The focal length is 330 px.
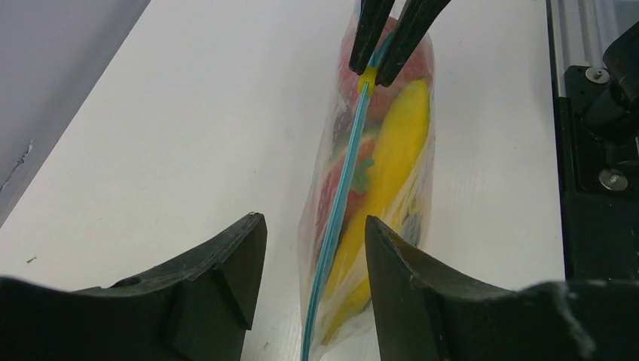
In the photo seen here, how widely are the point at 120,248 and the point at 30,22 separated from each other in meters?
0.354

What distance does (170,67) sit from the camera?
53.1cm

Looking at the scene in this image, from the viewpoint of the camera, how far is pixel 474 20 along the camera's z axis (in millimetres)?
519

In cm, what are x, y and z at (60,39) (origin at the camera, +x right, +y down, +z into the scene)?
(-40.9, -22.5, 50.2)

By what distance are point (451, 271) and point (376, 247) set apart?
0.032 metres

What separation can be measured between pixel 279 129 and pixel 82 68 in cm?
36.9

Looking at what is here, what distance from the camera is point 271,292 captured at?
1.197 ft

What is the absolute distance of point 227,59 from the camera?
1.729 feet

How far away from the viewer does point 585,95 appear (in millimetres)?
433

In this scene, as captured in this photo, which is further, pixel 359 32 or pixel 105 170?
pixel 105 170

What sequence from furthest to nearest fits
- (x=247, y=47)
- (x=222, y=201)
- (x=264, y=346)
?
(x=247, y=47) > (x=222, y=201) > (x=264, y=346)

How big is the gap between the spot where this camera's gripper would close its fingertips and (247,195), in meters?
0.285

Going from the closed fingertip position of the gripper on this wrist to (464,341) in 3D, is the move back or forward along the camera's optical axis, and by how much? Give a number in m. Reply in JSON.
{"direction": "back", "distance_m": 0.102}

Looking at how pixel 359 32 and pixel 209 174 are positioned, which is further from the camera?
pixel 209 174

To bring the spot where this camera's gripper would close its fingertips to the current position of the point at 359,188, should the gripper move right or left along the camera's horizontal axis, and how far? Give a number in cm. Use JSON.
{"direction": "right", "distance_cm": 2.4}

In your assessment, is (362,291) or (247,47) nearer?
(362,291)

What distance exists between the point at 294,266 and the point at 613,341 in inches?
14.14

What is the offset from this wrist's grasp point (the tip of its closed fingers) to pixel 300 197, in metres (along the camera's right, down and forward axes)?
(-0.025, 0.000, 0.262)

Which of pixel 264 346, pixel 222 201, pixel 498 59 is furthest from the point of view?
pixel 498 59

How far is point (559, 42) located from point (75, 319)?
0.634m

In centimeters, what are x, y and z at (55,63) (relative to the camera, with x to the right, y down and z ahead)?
(-41.8, -18.8, 50.2)

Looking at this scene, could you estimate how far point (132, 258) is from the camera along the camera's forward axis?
1.297 ft

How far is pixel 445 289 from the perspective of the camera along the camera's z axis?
6.7 centimetres

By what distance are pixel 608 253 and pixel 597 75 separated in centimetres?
25.2

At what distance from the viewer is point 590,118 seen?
0.396m

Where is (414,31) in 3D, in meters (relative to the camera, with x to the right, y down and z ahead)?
(0.037, -0.062, 0.132)

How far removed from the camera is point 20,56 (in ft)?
1.490
